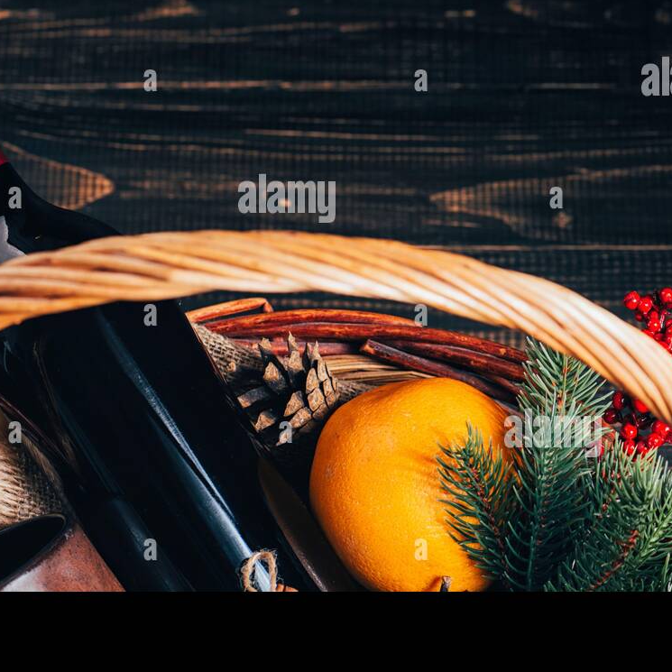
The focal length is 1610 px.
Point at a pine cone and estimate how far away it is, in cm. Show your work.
Location: (290, 394)
Edge pixels: (270, 446), (311, 343)
Size in the image = √((311 - 270)² + (446 - 343)²) = 111 px
True size ≈ 4.6 cm
Depth = focal length · true size / size in the image = 1610 · 4.6 / 111 = 66.7 cm
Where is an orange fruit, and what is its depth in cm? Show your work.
Location: (397, 483)
Edge pixels: (381, 590), (414, 382)
Size in the image = √((414 - 381)² + (590 - 382)²) = 211 px
True size ≈ 7.9 cm
Depth = focal length · true size / size in the image = 1610 · 7.9 / 211 = 60.3 cm
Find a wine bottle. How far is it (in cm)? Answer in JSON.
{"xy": [92, 366], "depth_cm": 63.7}
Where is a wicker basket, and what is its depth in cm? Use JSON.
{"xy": [266, 273], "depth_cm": 51.3}
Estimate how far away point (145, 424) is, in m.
0.638
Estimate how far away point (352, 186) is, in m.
0.865
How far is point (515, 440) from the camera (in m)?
0.607
